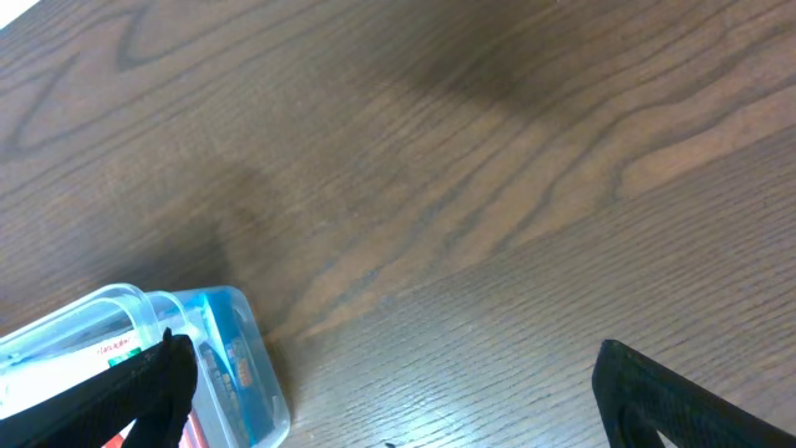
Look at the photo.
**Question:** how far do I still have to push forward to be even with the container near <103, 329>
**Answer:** 10.3 cm

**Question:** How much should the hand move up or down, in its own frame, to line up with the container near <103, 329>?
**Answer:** 7.4 cm down

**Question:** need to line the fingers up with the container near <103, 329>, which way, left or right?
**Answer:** left

